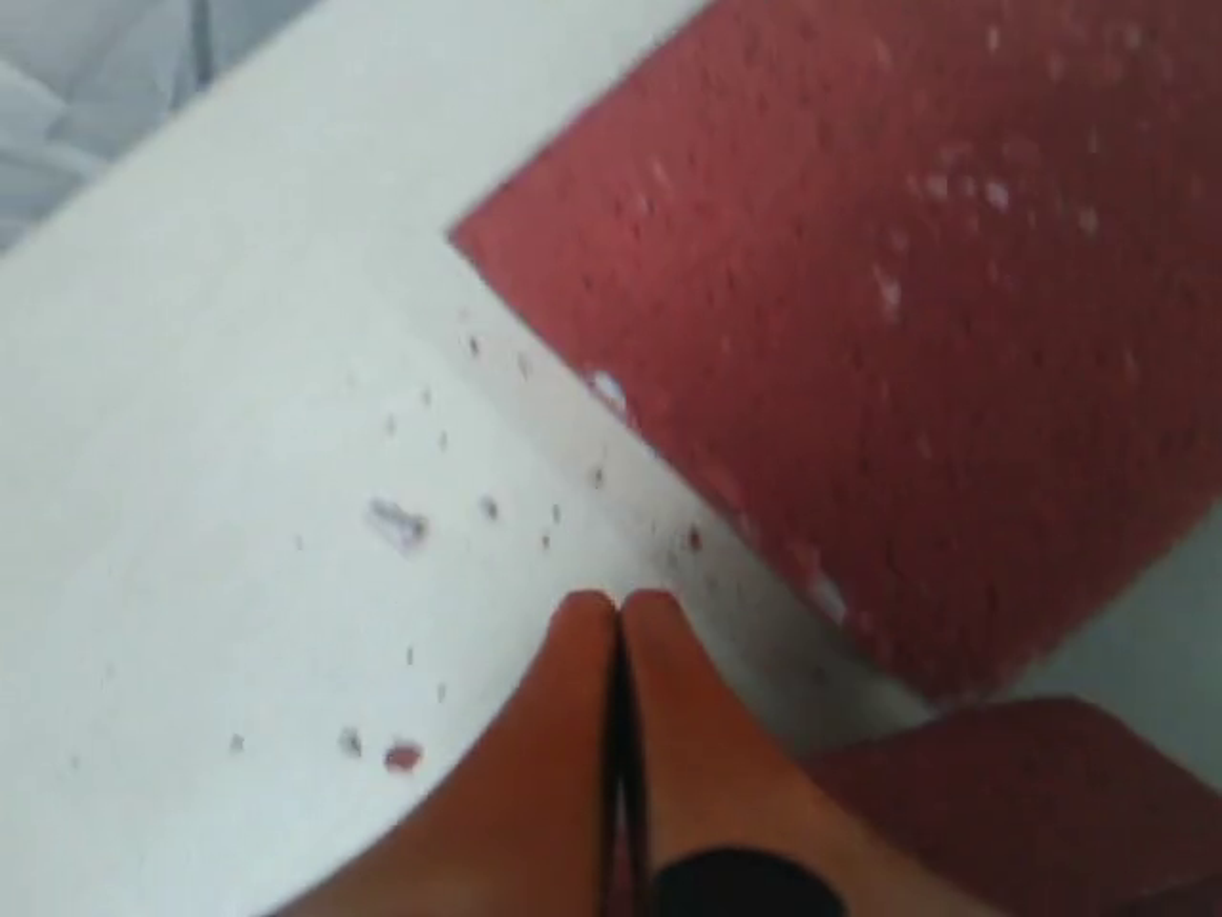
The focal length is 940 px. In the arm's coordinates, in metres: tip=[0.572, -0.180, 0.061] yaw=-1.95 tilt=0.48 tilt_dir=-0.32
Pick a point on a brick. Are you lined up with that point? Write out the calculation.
Brick: pixel (898, 287)
Where the gripper would land: (624, 612)
Error right in the image: about 0.045 m
Error up in the image: about 0.057 m
Image right, in the arm's axes = (cos(yaw), sin(yaw)) = (cos(-1.95), sin(-1.95)) = (-0.370, -0.929)
Image up, in the arm's axes = (-sin(yaw), cos(yaw)) = (0.929, -0.370)
Move = error right * image right + error up * image up = 0.045 * (-0.370, -0.929) + 0.057 * (0.929, -0.370) = (0.036, -0.063) m
Goal = tip + move = (0.572, -0.180) + (0.036, -0.063) = (0.608, -0.243) m
Distance to move = sqrt(0.036^2 + (-0.063)^2) = 0.073 m
Lined up (within 0.02 m)? 0.073 >= 0.02, so no
